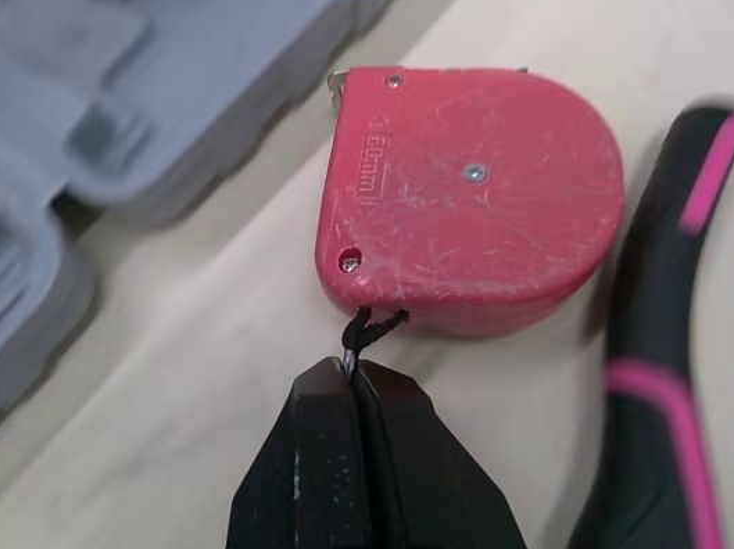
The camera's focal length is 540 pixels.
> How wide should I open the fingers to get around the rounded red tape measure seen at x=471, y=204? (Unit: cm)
5.6
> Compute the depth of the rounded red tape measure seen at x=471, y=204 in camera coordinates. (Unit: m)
0.101
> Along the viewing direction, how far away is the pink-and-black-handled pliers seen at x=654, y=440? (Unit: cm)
9.1
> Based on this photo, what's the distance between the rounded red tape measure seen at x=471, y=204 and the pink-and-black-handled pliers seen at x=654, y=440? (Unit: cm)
5.2
